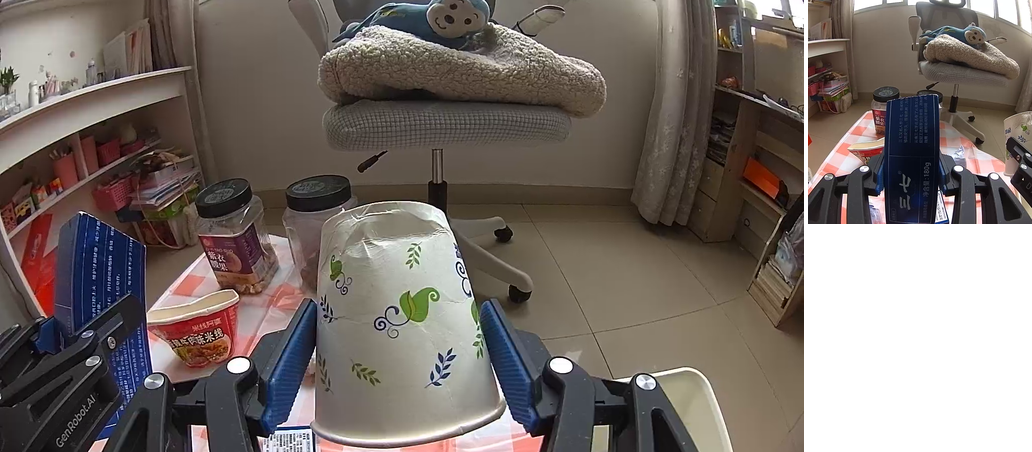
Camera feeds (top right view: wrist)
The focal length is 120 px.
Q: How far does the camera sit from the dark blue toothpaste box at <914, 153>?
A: 3.3 inches.
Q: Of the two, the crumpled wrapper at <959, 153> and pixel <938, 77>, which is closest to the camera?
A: The crumpled wrapper at <959, 153>.
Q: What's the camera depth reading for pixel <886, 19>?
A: 37.4 inches.
